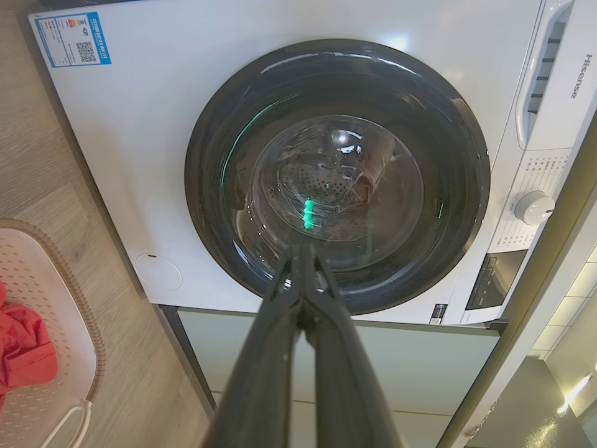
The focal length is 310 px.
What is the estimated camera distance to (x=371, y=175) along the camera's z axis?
0.486m

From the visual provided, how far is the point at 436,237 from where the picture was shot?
0.492 m

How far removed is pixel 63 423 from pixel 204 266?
0.322 metres

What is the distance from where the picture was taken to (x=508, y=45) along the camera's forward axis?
1.122 feet

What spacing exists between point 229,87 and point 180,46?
91mm

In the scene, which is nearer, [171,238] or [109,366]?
[171,238]

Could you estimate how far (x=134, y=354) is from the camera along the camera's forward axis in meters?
0.759

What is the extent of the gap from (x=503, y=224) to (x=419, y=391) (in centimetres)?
58.2

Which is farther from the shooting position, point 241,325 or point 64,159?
point 241,325

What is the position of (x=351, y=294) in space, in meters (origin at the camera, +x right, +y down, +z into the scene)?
(0.101, 0.134, 0.581)

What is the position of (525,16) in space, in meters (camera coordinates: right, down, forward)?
(0.262, -0.240, 0.323)

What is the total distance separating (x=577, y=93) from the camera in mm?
356

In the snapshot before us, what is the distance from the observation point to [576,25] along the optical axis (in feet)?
1.042

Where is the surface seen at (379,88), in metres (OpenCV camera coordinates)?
(0.102, -0.170, 0.373)

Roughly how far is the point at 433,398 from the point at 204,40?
99.0 cm

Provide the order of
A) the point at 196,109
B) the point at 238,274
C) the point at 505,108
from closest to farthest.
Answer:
the point at 505,108 → the point at 196,109 → the point at 238,274

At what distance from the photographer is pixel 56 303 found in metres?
0.413

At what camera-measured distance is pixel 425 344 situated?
0.708 m

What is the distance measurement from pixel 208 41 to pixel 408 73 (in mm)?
265

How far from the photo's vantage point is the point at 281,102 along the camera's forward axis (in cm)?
42.1

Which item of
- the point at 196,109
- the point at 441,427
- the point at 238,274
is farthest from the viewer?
the point at 441,427

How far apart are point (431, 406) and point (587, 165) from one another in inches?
29.87

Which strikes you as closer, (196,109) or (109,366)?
(196,109)
